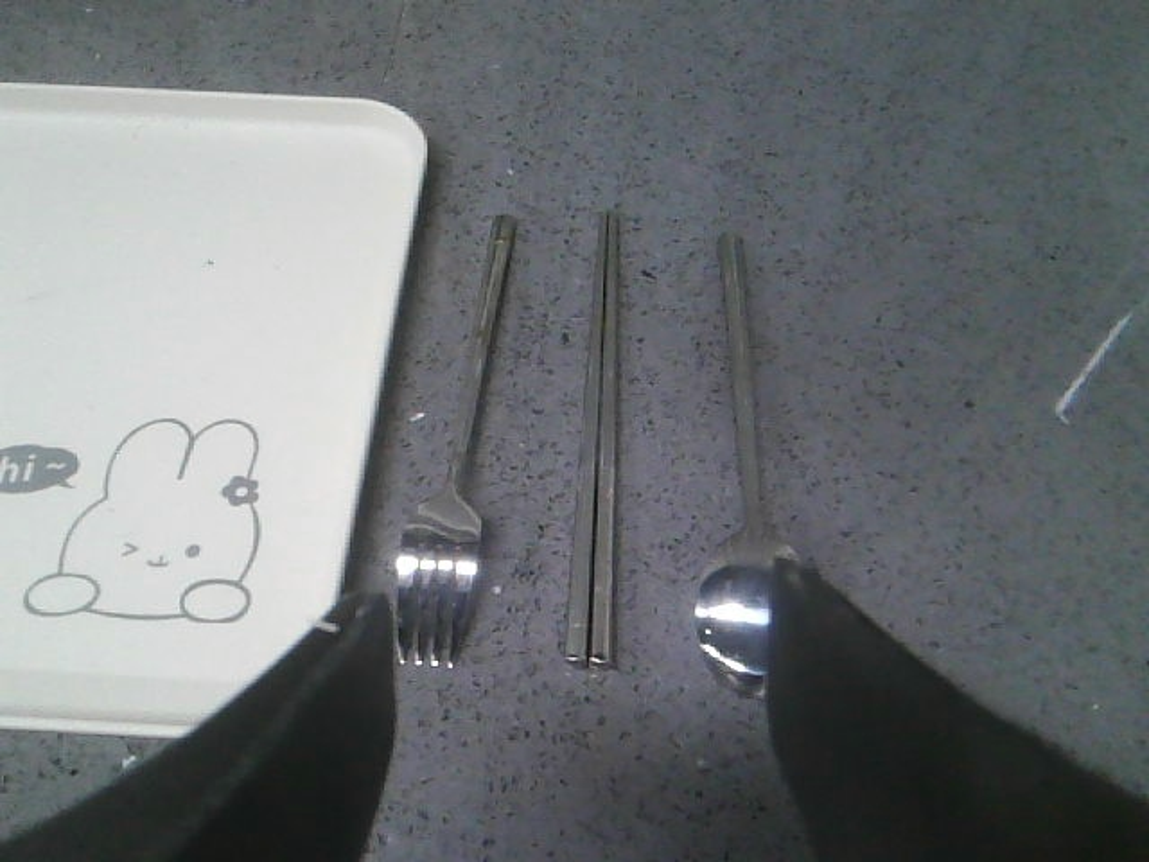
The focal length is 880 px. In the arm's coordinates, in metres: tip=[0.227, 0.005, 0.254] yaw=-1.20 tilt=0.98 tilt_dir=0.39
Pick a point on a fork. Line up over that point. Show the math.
Fork: pixel (437, 561)
Going straight down, the gripper lands at: (609, 850)
Error right in the image ≈ -0.051 m
Error up in the image ≈ 0.081 m
Image right, in the arm's axes = (cos(yaw), sin(yaw)) = (cos(-1.20), sin(-1.20)) = (0.362, -0.932)
Image up, in the arm's axes = (-sin(yaw), cos(yaw)) = (0.932, 0.362)
Move = error right * image right + error up * image up = -0.051 * (0.362, -0.932) + 0.081 * (0.932, 0.362) = (0.057, 0.077) m
Goal = tip + move = (0.227, 0.005) + (0.057, 0.077) = (0.284, 0.082) m
Distance to move = sqrt(0.057^2 + 0.077^2) = 0.096 m
Lined up before the move (within 0.02 m)? 0.096 >= 0.02, so no
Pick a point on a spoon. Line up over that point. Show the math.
Spoon: pixel (731, 609)
Going straight down, the gripper lands at: (609, 850)
Error right in the image ≈ 0.039 m
Error up in the image ≈ 0.065 m
Image right, in the arm's axes = (cos(yaw), sin(yaw)) = (cos(-1.20), sin(-1.20)) = (0.362, -0.932)
Image up, in the arm's axes = (-sin(yaw), cos(yaw)) = (0.932, 0.362)
Move = error right * image right + error up * image up = 0.039 * (0.362, -0.932) + 0.065 * (0.932, 0.362) = (0.075, -0.013) m
Goal = tip + move = (0.227, 0.005) + (0.075, -0.013) = (0.302, -0.008) m
Distance to move = sqrt(0.075^2 + (-0.013)^2) = 0.076 m
Lined up before the move (within 0.02 m)? 0.076 >= 0.02, so no
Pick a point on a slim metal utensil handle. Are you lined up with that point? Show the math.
Slim metal utensil handle: pixel (499, 243)
Going straight down, the gripper lands at: (609, 850)
Error right in the image ≈ -0.036 m
Error up in the image ≈ 0.218 m
Image right, in the arm's axes = (cos(yaw), sin(yaw)) = (cos(-1.20), sin(-1.20)) = (0.362, -0.932)
Image up, in the arm's axes = (-sin(yaw), cos(yaw)) = (0.932, 0.362)
Move = error right * image right + error up * image up = -0.036 * (0.362, -0.932) + 0.218 * (0.932, 0.362) = (0.190, 0.112) m
Goal = tip + move = (0.227, 0.005) + (0.190, 0.112) = (0.417, 0.117) m
Distance to move = sqrt(0.190^2 + 0.112^2) = 0.221 m
Lined up (within 0.02 m)? 0.221 >= 0.02, so no
